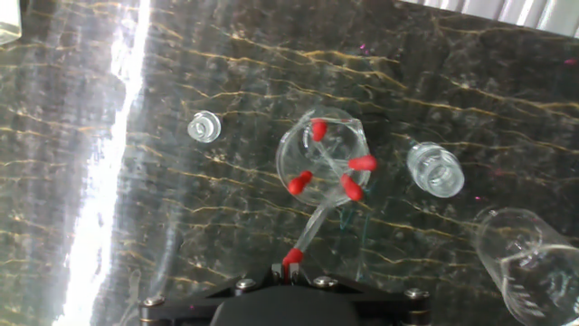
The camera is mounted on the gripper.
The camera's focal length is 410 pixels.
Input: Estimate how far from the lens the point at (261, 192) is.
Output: approx. 19.7 in
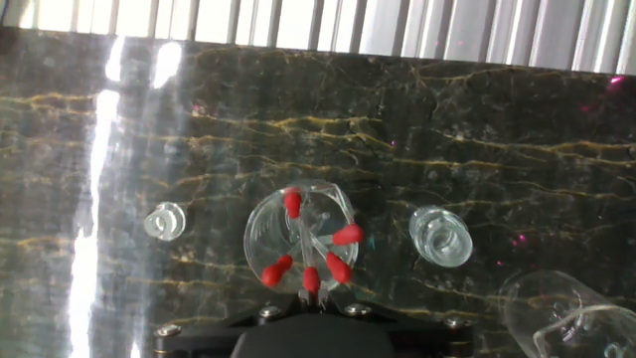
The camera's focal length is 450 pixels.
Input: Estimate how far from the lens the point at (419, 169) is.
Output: approx. 17.3 in
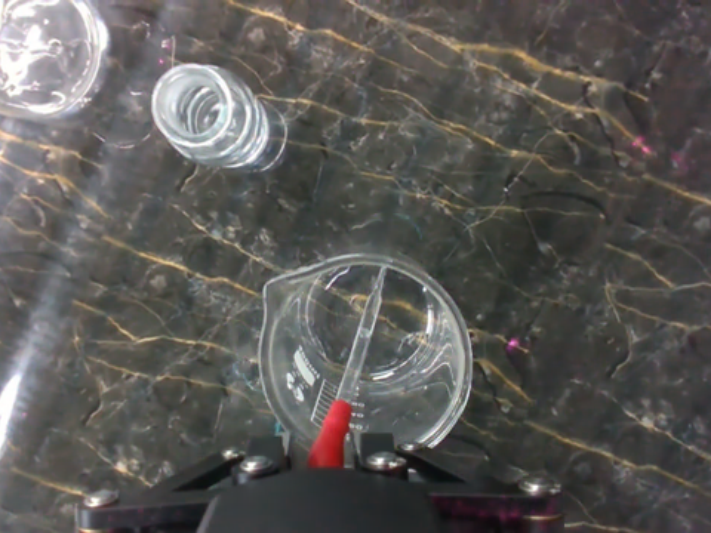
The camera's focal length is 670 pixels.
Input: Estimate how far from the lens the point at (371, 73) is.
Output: approx. 14.2 in
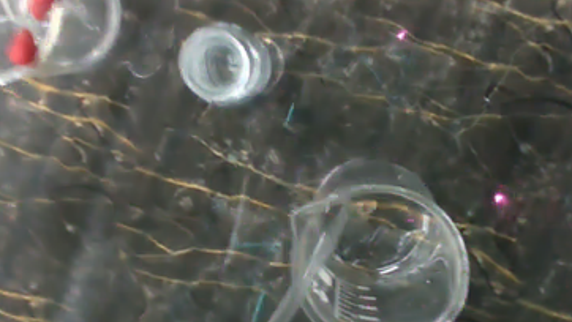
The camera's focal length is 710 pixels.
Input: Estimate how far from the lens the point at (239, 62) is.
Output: approx. 14.9 in
